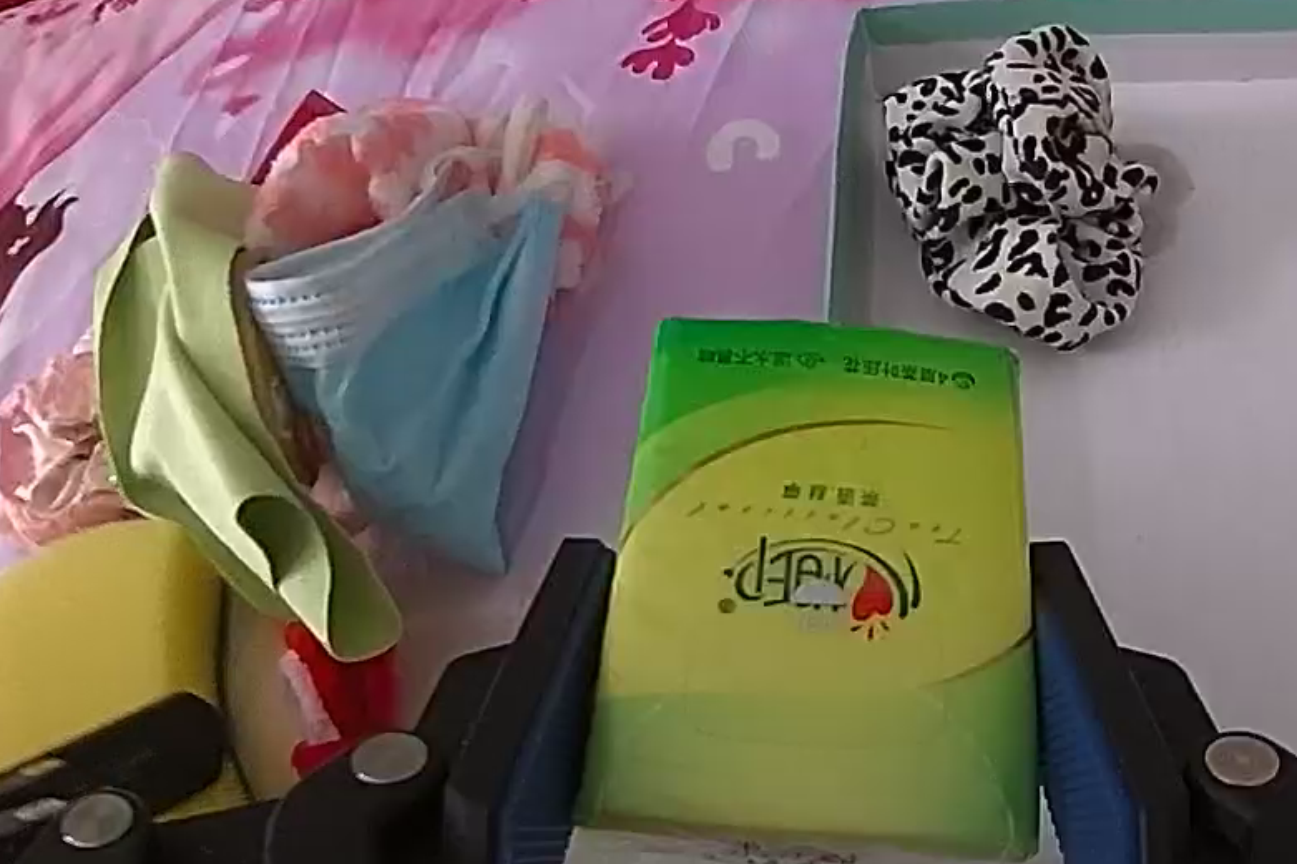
**Question:** width of the black-and-white scrunchie at (x=1018, y=193)?
(A) 4.9 cm (B) 7.8 cm (C) 3.1 cm (D) 12.5 cm
**Answer:** A

**Question:** how far away is the yellow sponge at (x=105, y=620) from the camera in this shot
(A) 73.0 cm (B) 34.9 cm (C) 152.4 cm (D) 16.7 cm
**Answer:** D

**Question:** How distant is the black-and-white scrunchie at (x=1018, y=193) from the green tissue pack at (x=816, y=650)?
(A) 8.6 cm (B) 13.0 cm
**Answer:** B

